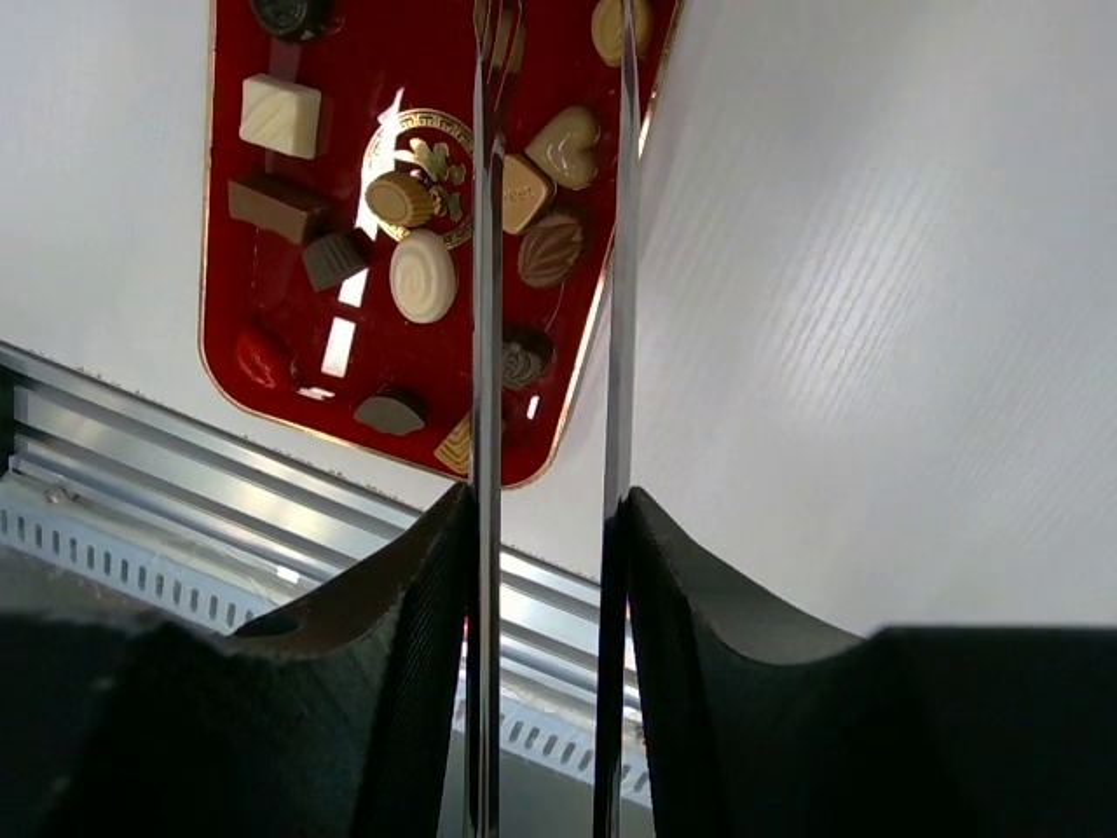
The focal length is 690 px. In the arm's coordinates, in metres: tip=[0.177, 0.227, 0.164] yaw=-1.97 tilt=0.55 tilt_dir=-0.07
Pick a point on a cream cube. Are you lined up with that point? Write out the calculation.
Cream cube: pixel (276, 109)
Going straight down, the gripper lands at: (624, 337)
Offset right in the image ≈ -0.134 m
Offset up in the image ≈ 0.088 m
Image right, in the arm's axes = (cos(yaw), sin(yaw)) = (cos(-1.97), sin(-1.97)) = (-0.389, -0.921)
Image up, in the arm's axes = (-sin(yaw), cos(yaw)) = (0.921, -0.389)
Move = offset right × image right + offset up × image up = -0.134 × (-0.389, -0.921) + 0.088 × (0.921, -0.389) = (0.133, 0.089) m
New position = tip + move = (0.177, 0.227) + (0.133, 0.089) = (0.310, 0.316) m
Length of the move = √(0.133² + 0.089²) = 0.160 m
Lined up (within 0.02 m)? 0.160 ≥ 0.02, so no
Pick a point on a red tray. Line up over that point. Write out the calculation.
Red tray: pixel (390, 53)
Going straight down, the gripper lands at: (624, 337)
Offset right in the image ≈ -0.092 m
Offset up in the image ≈ 0.109 m
Image right, in the arm's axes = (cos(yaw), sin(yaw)) = (cos(-1.97), sin(-1.97)) = (-0.389, -0.921)
Image up, in the arm's axes = (-sin(yaw), cos(yaw)) = (0.921, -0.389)
Move = offset right × image right + offset up × image up = -0.092 × (-0.389, -0.921) + 0.109 × (0.921, -0.389) = (0.136, 0.042) m
New position = tip + move = (0.177, 0.227) + (0.136, 0.042) = (0.313, 0.269) m
Length of the move = √(0.136² + 0.042²) = 0.142 m
Lined up already (within 0.02 m)? 0.142 ≥ 0.02, so no
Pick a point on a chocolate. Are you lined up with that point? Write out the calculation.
Chocolate: pixel (266, 201)
Going straight down, the gripper lands at: (624, 337)
Offset right in the image ≈ -0.141 m
Offset up in the image ≈ 0.054 m
Image right, in the arm's axes = (cos(yaw), sin(yaw)) = (cos(-1.97), sin(-1.97)) = (-0.389, -0.921)
Image up, in the arm's axes = (-sin(yaw), cos(yaw)) = (0.921, -0.389)
Move = offset right × image right + offset up × image up = -0.141 × (-0.389, -0.921) + 0.054 × (0.921, -0.389) = (0.105, 0.109) m
New position = tip + move = (0.177, 0.227) + (0.105, 0.109) = (0.282, 0.336) m
Length of the move = √(0.105² + 0.109²) = 0.151 m
Lined up (within 0.02 m)? 0.151 ≥ 0.02, so no
